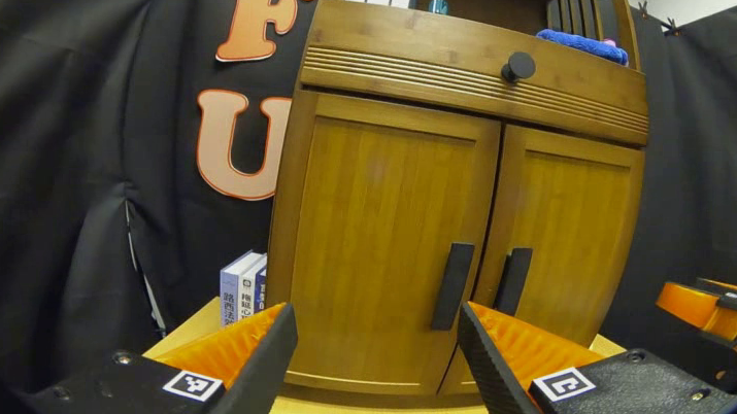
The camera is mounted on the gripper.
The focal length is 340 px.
I'm trying to tell which is farther from the camera, the knobbed drawer at [517, 68] or point [516, 241].
point [516, 241]

how far away is the shoe cabinet at [444, 184] from the camera in this shot
Use metres. Digits only.
0.418

Can you estimate how far point [504, 252] is from the shoe cabinet at [444, 184], in metres? Digits only.
0.144

How far would I have to move to get from the knobbed drawer at [517, 68] to the blue cloth at [583, 43] in a straight line, in metres? Digits only.
0.215

the depth at the blue cloth at [583, 43], in metres? Digits only.
0.406

Which is further into the scene, point [133, 331] or point [449, 52]?
point [133, 331]

How far away from the viewer does point [504, 252] sit, in metres? Digits only.
0.435

